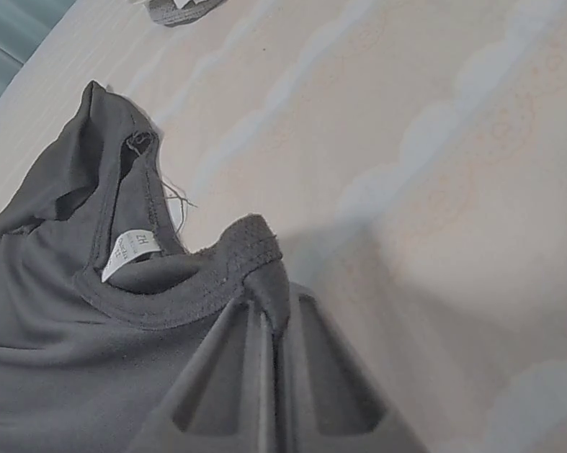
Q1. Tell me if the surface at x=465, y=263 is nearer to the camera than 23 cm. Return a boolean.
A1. true

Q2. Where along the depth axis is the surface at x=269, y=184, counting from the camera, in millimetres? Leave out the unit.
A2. 154

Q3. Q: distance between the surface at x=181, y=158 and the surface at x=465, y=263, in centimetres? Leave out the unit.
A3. 15.1

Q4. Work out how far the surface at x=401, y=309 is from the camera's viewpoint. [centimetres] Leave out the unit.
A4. 10.9

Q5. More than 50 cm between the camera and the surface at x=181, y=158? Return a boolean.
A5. false

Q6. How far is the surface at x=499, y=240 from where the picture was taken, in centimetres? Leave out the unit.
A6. 9.7

